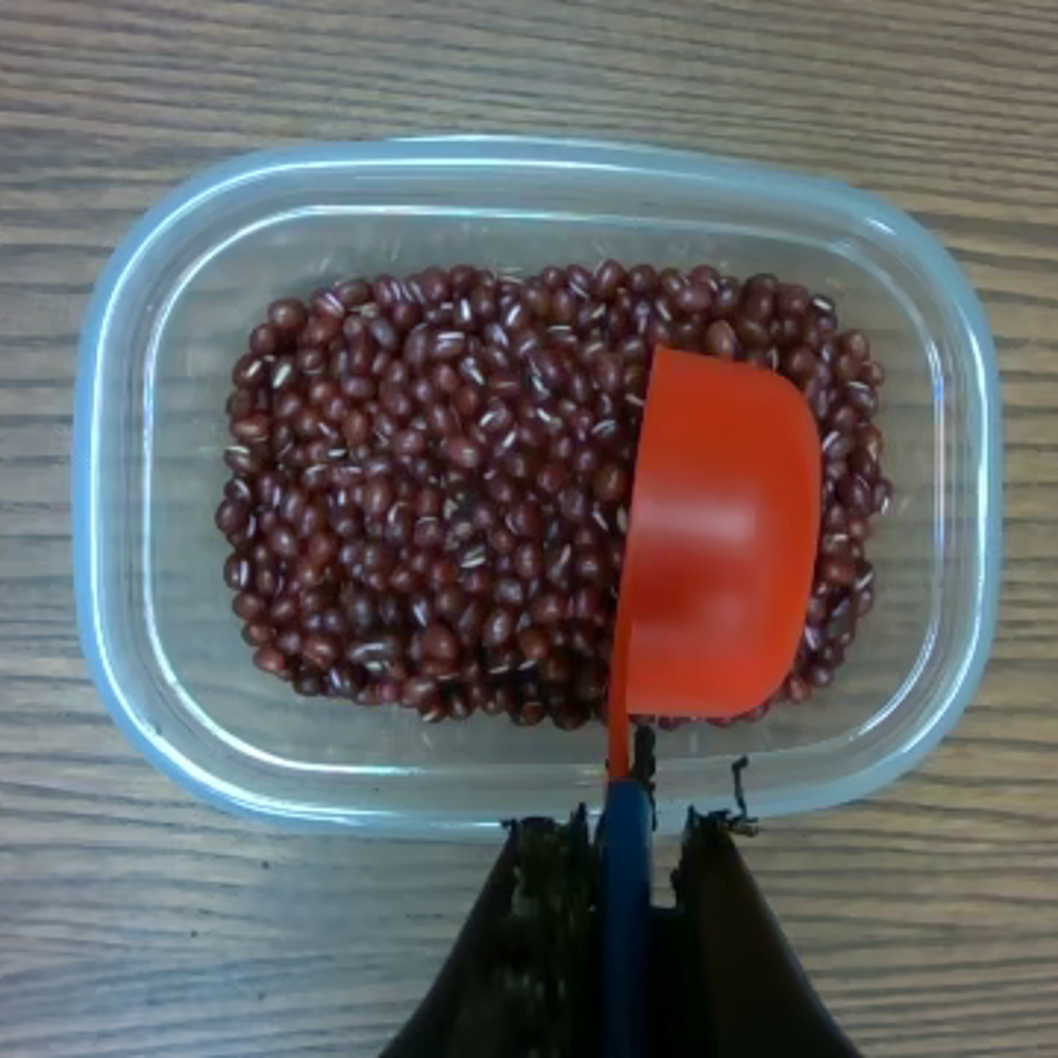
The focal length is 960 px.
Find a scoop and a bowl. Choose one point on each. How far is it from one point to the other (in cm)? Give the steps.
Scoop: pixel (730, 471), depth ≈ 13.3 cm
Bowl: pixel (324, 210), depth ≈ 16.1 cm
Gap across the image ≈ 8.0 cm
Depth gap = 16.1 - 13.3 = 2.8 cm
Total distance = √(gap across the image² + depth gap²) = √(8.0² + 2.8²) = 8.5 cm
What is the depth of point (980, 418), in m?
0.173
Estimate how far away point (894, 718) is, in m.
0.177
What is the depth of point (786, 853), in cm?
24.5
